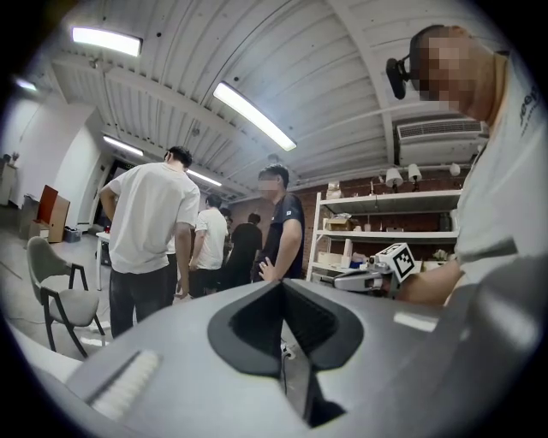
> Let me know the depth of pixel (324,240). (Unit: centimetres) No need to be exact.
222 centimetres.
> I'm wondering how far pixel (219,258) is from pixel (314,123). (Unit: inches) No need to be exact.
Best guess: 87 inches.
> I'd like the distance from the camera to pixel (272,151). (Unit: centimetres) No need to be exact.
Somewhere near 234 centimetres.
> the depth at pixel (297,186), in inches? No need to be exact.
Looks like 117 inches.
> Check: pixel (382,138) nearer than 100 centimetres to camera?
nope
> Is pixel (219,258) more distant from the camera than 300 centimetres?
nope
